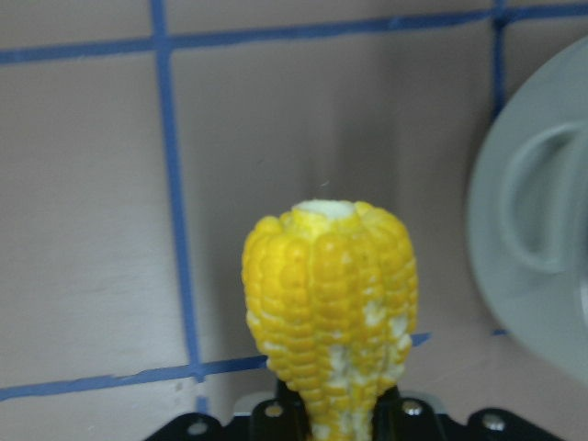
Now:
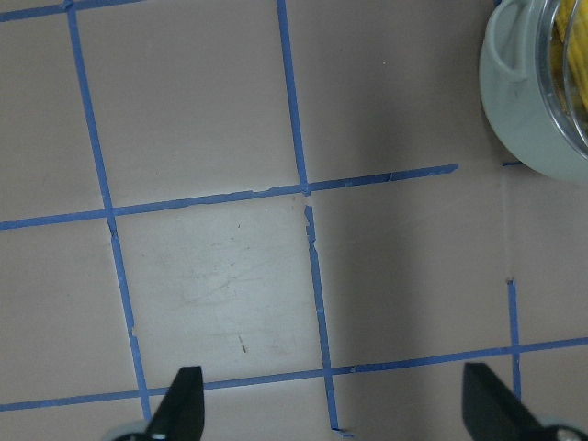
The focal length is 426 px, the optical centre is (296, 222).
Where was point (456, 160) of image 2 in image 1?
[427, 329]
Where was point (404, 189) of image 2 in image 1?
hidden
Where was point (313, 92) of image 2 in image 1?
[215, 224]
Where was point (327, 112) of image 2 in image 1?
[236, 255]
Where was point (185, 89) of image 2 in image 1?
[6, 217]
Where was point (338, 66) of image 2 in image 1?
[253, 187]
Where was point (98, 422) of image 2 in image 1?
out of view
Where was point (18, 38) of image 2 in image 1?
out of view
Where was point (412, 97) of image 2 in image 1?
hidden
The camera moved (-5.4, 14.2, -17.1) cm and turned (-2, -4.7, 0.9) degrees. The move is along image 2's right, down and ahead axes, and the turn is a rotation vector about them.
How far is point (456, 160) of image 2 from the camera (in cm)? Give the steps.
Same point in image 1: (427, 329)
Lens distortion: small
Corrected for the turn = (427, 329) rotated by (2, 4.7, -0.9) degrees = (467, 314)
Parallax in y = 314 − 160 = 154 px
Pixels from centre = 314 − 222 = 92 px
Depth = (focal length × move down − pixels from centre × move ahead) / parallax = (426 × 14.2 − 92 × (-17.1)) / 154 = (6049.2 − (-1573.2)) / 154 = 7622.4 / 154 = 49.5 cm
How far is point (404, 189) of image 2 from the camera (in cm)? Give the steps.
Same point in image 1: hidden, so can't triangulate
Depth by eye ≈ 50.9 cm
